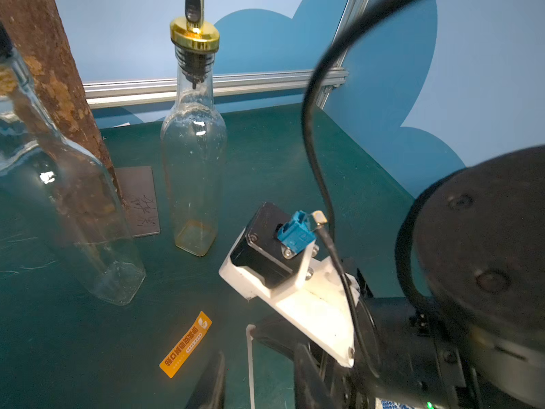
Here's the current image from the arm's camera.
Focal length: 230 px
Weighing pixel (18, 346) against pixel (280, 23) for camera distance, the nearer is pixel (18, 346).
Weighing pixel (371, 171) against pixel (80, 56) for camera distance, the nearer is pixel (80, 56).
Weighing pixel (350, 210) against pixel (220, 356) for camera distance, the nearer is pixel (220, 356).
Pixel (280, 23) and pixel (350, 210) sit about 42.1 cm from each other.
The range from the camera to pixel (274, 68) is 60.9 cm.
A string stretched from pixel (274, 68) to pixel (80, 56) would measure 40.4 cm.
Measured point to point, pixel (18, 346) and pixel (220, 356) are 30.9 cm apart.
